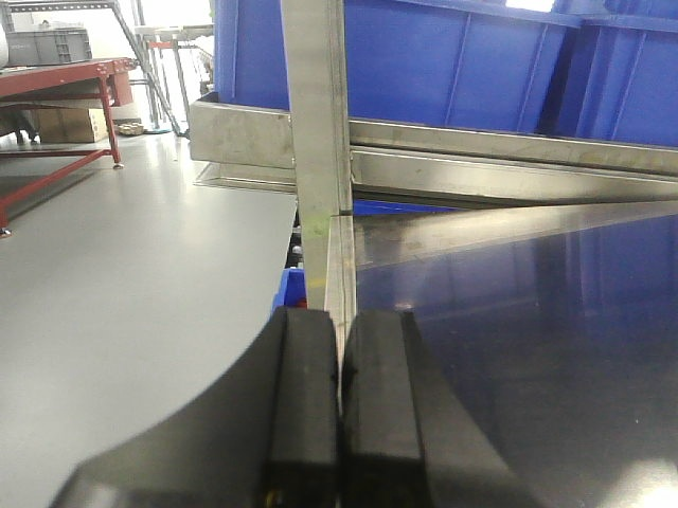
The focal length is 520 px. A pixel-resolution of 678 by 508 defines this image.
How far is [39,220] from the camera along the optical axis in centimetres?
261.4

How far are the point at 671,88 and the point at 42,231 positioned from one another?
2546 mm

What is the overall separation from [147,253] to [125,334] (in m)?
0.56

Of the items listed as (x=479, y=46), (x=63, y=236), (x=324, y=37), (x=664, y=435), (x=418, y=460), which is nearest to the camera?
(x=418, y=460)

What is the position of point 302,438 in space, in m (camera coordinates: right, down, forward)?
(-0.003, 0.029, 0.073)

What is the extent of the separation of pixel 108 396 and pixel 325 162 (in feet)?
3.71

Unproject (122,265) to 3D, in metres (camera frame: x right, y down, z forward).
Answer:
(-0.798, 0.135, 2.046)

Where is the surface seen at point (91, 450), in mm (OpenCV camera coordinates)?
(-572, 535, 1279)

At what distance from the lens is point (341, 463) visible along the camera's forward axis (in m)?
0.07

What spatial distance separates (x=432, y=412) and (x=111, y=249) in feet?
7.56

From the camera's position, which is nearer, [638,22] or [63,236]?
[638,22]

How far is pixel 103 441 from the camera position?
1.28 meters

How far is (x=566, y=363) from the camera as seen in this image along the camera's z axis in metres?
0.32

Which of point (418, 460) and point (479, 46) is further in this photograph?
point (479, 46)

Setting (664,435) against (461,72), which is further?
(461,72)

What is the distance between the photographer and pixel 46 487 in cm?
120.4

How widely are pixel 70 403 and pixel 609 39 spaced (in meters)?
1.43

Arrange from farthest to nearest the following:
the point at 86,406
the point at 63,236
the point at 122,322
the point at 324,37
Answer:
the point at 63,236 > the point at 122,322 > the point at 86,406 > the point at 324,37

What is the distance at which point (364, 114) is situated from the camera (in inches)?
27.34

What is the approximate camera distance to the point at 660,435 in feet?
0.94

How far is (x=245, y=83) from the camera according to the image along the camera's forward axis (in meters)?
0.67

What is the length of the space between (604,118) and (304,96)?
38.2 cm

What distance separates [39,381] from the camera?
1.48 meters
